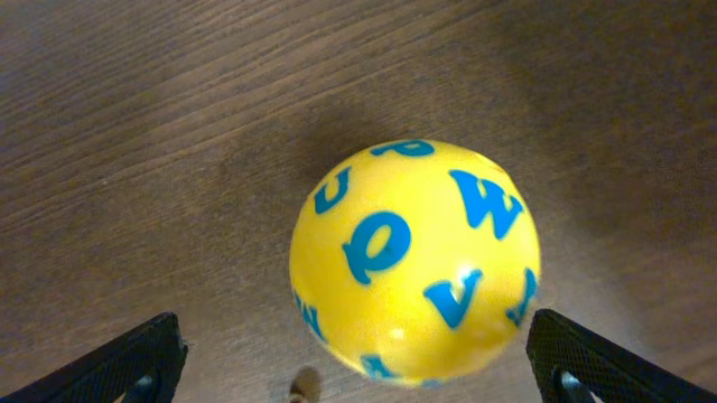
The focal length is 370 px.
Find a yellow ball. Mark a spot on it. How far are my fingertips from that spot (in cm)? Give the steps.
Where the fingertips would meet: pixel (356, 331), depth ≈ 9.5 cm
Yellow ball: pixel (415, 270), depth ≈ 7.4 cm
Forward = object depth - fingertip depth = 7.4 - 9.5 = -2.1 cm
Right of the fingertips ≈ 1.2 cm
Down from the fingertips ≈ -2.0 cm
Total distance = √(forward² + right² + down²) = √((-2.1)² + 1.2² + (-2.0)²) = 3.1 cm
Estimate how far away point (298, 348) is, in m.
0.144
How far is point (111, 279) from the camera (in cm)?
16.1
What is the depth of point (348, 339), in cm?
8.1
